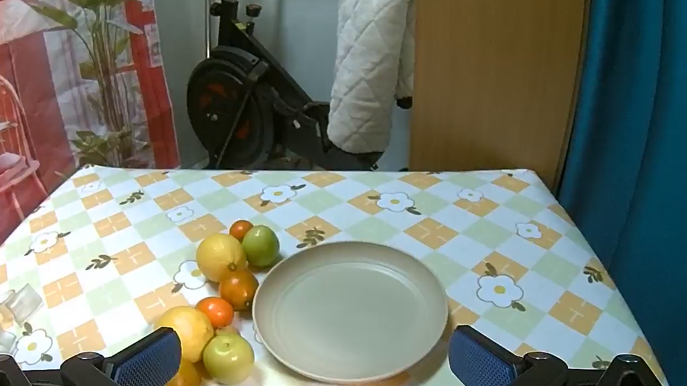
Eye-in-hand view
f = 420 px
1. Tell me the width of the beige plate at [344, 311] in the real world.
19.4cm wide.
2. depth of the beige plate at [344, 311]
Depth: 42.8cm.
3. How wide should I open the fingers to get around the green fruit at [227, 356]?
I'd put it at 4.6cm.
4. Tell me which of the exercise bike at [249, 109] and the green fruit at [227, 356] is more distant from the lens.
The exercise bike, I'd say.
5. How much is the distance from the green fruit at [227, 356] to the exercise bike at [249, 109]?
Straight line: 122.1cm.
